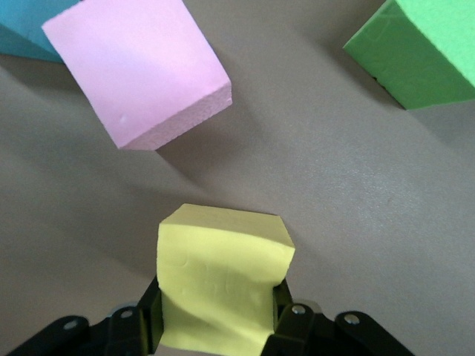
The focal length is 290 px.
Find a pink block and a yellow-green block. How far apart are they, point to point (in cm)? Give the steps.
Pink block: at (151, 76), depth ~ 12.6 cm
Yellow-green block: at (223, 259), depth ~ 13.1 cm
Gap across the image ~ 8.8 cm
Depth gap = 13.1 - 12.6 = 0.5 cm
Distance = sqrt(gap across the image**2 + depth gap**2) = sqrt(8.8**2 + 0.5**2) = 8.8 cm
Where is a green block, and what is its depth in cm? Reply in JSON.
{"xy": [416, 44], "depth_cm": 13.4}
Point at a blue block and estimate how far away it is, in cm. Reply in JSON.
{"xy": [24, 38], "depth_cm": 14.5}
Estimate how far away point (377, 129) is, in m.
0.187
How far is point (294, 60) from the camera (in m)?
0.183
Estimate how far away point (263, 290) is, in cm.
13.1
